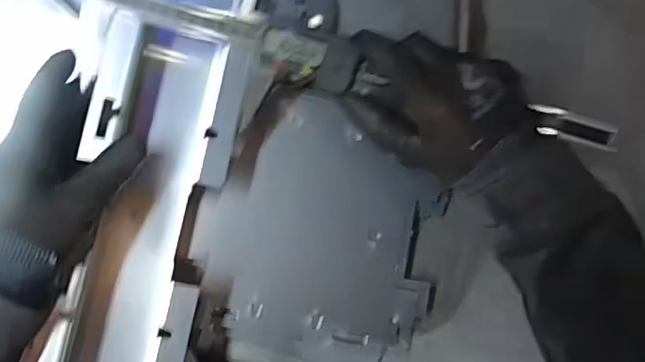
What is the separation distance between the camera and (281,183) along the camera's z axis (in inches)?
18.02

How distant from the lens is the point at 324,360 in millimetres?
476

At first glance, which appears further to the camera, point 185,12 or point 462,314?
point 462,314

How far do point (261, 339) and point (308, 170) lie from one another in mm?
139

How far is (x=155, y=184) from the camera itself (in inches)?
16.72

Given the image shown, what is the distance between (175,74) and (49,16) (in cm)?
11.7

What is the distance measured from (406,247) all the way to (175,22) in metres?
0.261

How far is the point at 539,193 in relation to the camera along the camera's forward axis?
14.92 inches

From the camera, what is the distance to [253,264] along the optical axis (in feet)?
1.482

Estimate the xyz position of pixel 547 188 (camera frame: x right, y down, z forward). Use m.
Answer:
(0.141, 0.003, 0.381)

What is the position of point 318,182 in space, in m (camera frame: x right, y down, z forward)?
(-0.004, 0.001, 0.468)

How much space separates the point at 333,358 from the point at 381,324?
1.89 inches

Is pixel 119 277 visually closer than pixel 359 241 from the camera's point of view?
Yes

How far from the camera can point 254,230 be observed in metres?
0.452

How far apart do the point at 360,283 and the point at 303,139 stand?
0.127 metres

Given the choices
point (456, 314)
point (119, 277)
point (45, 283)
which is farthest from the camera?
point (456, 314)

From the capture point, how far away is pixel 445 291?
1.723 feet

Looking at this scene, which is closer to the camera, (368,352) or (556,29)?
(368,352)

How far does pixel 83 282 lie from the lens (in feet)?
1.215

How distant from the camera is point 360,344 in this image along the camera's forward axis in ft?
1.573

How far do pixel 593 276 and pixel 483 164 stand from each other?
0.092 metres

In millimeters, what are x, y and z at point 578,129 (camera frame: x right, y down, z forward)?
(191, -41, 454)

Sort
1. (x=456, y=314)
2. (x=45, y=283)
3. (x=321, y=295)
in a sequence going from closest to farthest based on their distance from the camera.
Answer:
(x=45, y=283) → (x=321, y=295) → (x=456, y=314)
